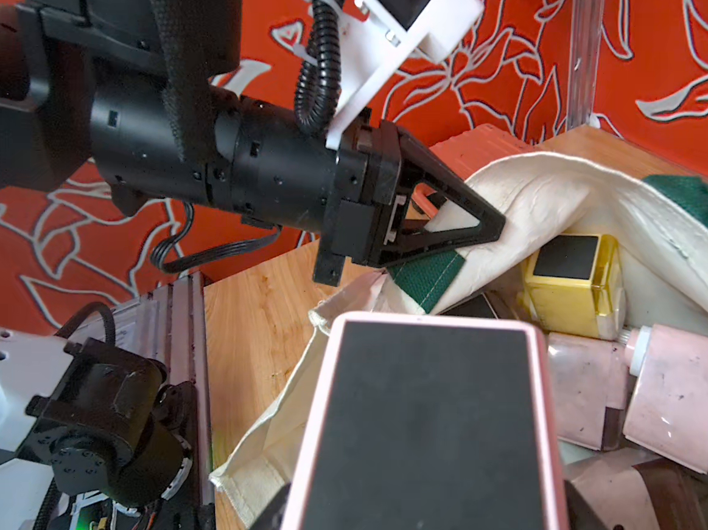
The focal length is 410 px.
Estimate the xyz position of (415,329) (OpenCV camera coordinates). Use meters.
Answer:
(0.014, 0.013, 0.090)

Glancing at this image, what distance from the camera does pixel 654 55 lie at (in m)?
0.583

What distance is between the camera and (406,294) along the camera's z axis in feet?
0.821

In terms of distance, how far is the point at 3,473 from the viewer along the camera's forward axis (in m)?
0.507

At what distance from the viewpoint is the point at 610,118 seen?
2.318ft

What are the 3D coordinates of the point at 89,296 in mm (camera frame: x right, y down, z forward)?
(-374, 44, 677)

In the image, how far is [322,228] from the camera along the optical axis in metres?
0.213

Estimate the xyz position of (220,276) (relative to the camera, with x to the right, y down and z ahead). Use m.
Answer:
(-0.203, 0.017, 0.701)

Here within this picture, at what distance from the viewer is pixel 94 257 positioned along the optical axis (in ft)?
2.133

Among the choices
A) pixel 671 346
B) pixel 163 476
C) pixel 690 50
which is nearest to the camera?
pixel 671 346

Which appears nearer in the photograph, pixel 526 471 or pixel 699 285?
pixel 526 471

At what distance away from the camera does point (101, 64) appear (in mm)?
200

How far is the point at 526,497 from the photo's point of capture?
6.5 cm

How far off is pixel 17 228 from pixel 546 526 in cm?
71.1

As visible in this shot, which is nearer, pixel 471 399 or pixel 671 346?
pixel 471 399

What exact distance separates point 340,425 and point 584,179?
0.205m

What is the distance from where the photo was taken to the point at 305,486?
74 millimetres

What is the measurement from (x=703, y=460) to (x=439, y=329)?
25.1 cm

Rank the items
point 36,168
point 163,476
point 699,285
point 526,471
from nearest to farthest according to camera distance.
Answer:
point 526,471
point 699,285
point 36,168
point 163,476

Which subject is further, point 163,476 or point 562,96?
point 562,96

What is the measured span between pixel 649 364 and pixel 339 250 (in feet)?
0.727

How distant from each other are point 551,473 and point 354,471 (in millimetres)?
35

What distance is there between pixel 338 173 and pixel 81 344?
28.3 centimetres
